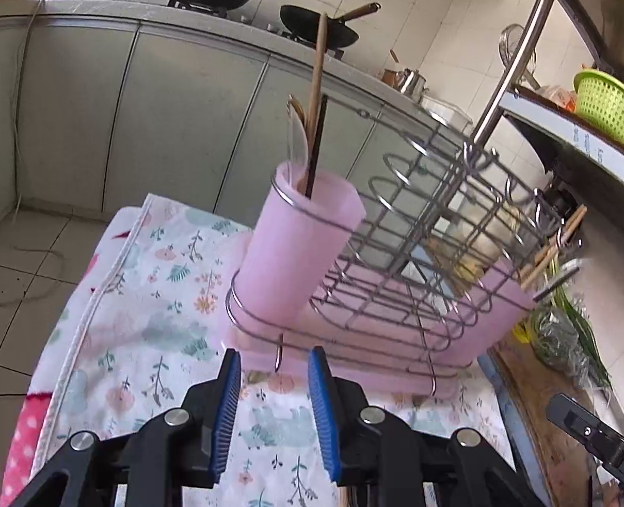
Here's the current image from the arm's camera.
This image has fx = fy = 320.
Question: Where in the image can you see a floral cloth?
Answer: (155, 298)

